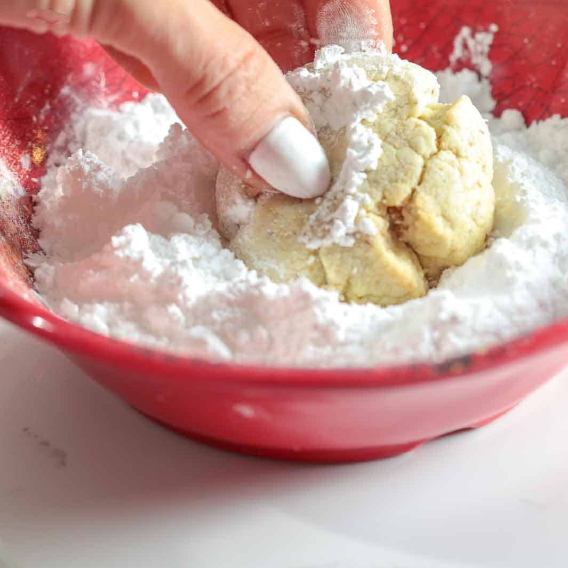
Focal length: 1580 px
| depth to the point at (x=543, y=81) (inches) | 13.0 |
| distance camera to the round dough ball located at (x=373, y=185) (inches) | 10.7 |
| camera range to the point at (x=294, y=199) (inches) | 10.9 |
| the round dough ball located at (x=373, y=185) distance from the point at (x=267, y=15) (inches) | 2.5 |
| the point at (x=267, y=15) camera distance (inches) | 12.6 |
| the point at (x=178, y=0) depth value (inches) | 9.6 |
